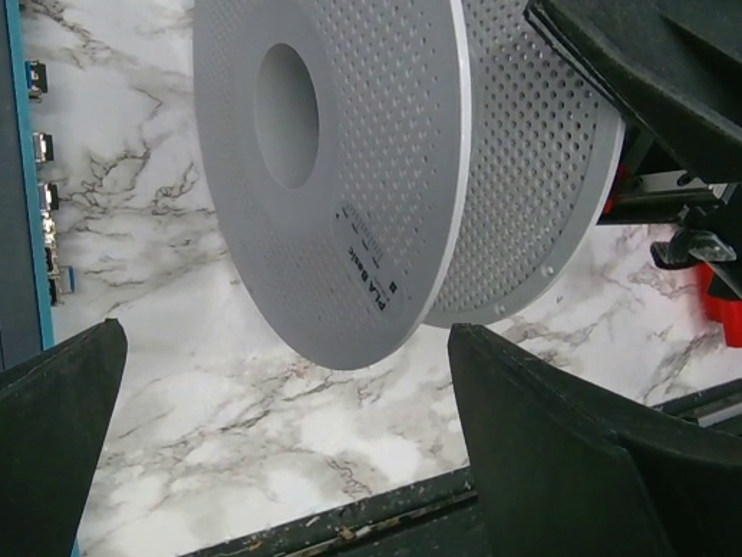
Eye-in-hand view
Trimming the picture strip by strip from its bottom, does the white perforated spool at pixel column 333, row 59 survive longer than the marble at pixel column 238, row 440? Yes
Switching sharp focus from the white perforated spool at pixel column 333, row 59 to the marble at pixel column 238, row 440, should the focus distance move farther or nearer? Farther
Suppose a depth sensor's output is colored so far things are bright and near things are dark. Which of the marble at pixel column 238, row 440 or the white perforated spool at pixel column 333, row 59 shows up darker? The white perforated spool
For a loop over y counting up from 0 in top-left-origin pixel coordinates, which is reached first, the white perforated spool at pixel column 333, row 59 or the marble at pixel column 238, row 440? The white perforated spool
